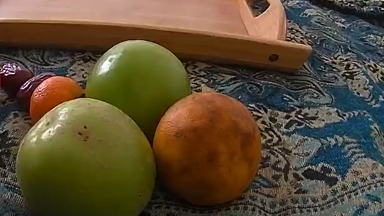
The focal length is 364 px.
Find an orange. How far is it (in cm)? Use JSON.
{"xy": [208, 148], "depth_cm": 14.6}
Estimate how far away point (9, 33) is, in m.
0.286
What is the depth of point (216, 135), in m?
0.146
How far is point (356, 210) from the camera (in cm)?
15.0
